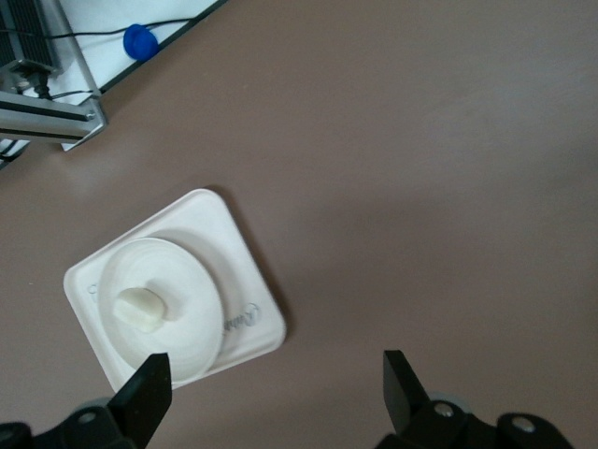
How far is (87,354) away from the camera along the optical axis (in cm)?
55.3

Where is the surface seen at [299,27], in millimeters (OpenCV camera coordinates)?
(-2, -212, 385)

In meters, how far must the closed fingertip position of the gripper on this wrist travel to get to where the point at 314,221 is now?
0.254

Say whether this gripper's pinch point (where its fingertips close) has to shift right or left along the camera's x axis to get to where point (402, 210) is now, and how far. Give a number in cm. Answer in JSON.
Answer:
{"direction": "right", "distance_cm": 11.6}

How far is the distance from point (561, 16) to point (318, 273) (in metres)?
0.329

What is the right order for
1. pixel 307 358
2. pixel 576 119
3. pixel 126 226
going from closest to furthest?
pixel 576 119
pixel 307 358
pixel 126 226

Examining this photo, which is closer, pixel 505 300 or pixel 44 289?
pixel 505 300

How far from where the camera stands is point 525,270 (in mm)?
346

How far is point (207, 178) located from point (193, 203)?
0.121ft

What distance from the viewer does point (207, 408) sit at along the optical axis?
0.491 meters

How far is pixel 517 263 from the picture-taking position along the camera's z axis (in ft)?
1.140

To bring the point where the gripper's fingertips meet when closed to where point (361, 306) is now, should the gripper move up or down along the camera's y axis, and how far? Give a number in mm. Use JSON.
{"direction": "down", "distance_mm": 30}

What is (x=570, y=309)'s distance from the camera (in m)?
0.338

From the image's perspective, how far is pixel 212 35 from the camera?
1.371 feet

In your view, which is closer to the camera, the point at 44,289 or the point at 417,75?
the point at 417,75

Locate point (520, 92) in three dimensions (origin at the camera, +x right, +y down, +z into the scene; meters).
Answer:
(0.200, -0.122, 0.327)

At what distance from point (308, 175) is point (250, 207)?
0.266 feet

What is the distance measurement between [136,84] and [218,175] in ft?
0.537

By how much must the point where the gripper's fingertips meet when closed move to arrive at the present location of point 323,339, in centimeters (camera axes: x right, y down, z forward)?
(3.7, 7.3, 26.0)

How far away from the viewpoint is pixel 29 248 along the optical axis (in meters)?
0.563

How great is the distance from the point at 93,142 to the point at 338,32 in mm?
356

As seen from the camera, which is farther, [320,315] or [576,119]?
[320,315]

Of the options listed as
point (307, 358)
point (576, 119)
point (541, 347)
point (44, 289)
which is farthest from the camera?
point (44, 289)

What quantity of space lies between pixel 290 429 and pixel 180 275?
0.242m

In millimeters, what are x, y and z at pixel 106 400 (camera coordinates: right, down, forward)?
(-294, 263, 539)

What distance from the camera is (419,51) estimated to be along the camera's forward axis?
35.0 centimetres

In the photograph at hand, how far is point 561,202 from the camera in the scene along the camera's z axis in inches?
12.95
